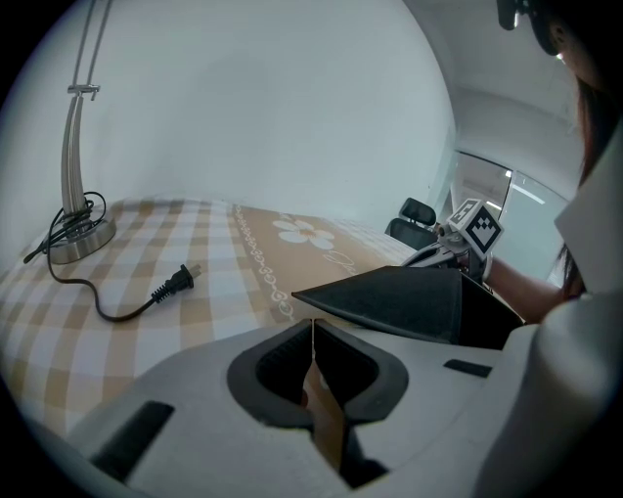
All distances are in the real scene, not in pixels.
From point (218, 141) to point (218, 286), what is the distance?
37.6 centimetres

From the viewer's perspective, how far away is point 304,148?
43.2 centimetres

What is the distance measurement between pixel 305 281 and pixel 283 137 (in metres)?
0.427

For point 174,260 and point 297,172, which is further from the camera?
point 297,172

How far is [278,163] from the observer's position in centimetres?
41.6

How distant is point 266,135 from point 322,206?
34.2 centimetres

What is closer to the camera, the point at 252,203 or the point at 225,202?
the point at 225,202

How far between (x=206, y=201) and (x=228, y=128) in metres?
0.204

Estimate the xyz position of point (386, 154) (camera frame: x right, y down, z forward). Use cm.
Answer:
(40.7, -51.2, 66.3)

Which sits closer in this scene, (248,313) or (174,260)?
(248,313)

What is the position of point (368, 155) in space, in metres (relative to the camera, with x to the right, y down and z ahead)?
(0.267, -0.440, 0.597)

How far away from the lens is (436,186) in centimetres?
142.0

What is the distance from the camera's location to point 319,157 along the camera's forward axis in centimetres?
47.7

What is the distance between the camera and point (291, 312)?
15.6 cm

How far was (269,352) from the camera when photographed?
0.060m

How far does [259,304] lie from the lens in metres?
0.152

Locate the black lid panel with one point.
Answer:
(399,299)

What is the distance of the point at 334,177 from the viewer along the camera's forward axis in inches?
22.11
